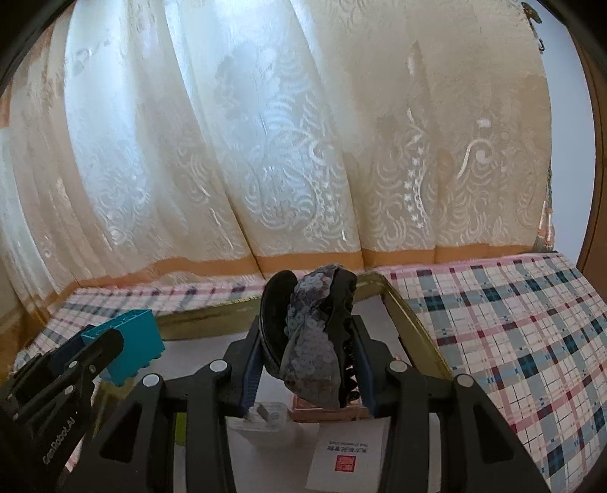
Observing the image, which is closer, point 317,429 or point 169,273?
point 317,429

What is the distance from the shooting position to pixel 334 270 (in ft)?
0.373

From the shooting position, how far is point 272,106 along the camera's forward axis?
19.7cm

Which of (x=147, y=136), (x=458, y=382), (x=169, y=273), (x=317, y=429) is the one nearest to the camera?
(x=458, y=382)

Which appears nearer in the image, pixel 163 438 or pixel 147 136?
pixel 163 438

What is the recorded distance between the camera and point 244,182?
0.850 ft

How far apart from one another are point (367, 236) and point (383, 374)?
232mm

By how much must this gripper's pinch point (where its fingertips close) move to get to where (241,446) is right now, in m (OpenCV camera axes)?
(-0.050, 0.105, 0.003)

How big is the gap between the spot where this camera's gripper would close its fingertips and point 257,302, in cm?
10.8

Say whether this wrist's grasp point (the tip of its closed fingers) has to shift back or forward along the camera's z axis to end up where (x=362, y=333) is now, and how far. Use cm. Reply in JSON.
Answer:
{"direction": "back", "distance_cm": 3.5}

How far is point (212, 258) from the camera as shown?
0.330 m

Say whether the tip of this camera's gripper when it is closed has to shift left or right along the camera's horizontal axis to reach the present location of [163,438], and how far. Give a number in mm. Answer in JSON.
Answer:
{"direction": "left", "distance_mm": 45}

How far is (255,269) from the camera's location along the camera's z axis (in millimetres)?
332

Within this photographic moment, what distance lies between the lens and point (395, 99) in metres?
0.183

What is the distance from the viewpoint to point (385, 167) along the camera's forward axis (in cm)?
23.2

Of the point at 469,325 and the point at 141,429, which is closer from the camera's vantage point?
the point at 141,429

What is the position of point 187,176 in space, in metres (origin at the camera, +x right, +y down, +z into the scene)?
(-0.147, -0.105, 0.248)

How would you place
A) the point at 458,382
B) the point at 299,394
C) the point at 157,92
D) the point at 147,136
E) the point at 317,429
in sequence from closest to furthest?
the point at 458,382
the point at 299,394
the point at 317,429
the point at 157,92
the point at 147,136

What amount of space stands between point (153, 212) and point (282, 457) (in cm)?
37.6

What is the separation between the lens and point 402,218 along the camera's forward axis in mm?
261

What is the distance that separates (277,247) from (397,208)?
16.1cm

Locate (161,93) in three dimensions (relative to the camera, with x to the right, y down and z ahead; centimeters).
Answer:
(-17.0, -19.7, 18.0)

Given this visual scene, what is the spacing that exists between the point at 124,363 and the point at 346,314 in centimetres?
15.7

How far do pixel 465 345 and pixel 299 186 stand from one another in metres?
0.241

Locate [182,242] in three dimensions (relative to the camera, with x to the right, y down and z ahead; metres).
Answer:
(-0.193, -0.031, 0.328)

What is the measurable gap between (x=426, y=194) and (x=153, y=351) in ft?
1.036

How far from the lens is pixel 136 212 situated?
31.4 cm
